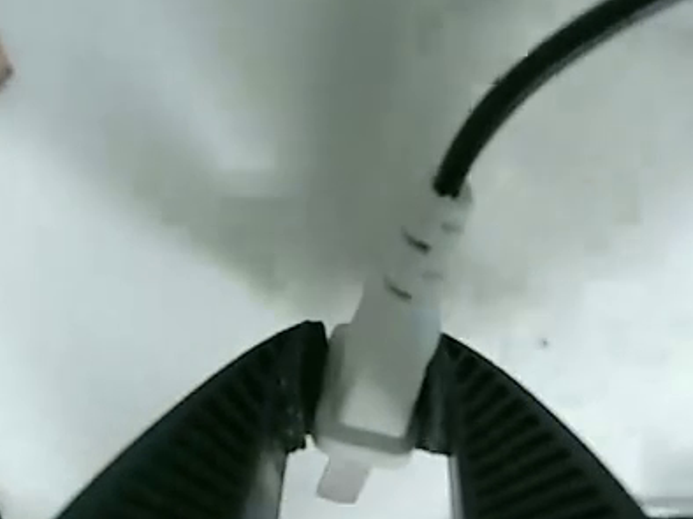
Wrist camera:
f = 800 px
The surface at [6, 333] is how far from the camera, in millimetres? About 154 mm.
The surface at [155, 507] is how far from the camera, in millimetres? About 93 mm.
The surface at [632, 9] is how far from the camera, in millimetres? About 91 mm.
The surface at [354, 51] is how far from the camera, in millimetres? About 104 mm.
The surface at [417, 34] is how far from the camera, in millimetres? About 101 mm.
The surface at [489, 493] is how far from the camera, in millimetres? About 94 mm.
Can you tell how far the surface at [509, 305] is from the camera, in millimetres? Somewhere near 129 mm.
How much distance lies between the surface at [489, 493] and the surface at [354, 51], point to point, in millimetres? The distance is about 58 mm.
